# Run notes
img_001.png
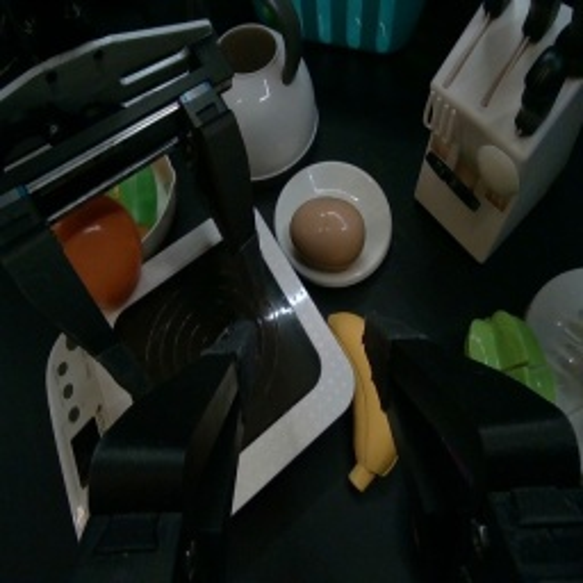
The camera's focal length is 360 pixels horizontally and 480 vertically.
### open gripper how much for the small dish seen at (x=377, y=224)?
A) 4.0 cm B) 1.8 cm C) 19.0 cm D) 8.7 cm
D) 8.7 cm

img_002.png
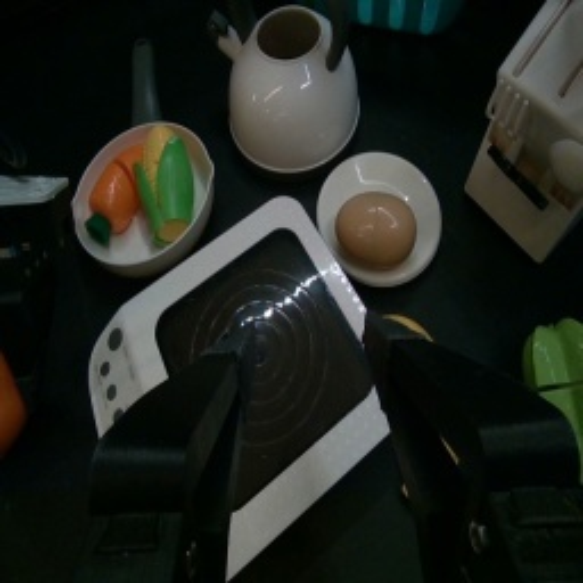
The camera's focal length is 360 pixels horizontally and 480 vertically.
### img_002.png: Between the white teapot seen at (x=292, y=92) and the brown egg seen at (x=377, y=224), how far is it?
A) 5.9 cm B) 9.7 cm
B) 9.7 cm

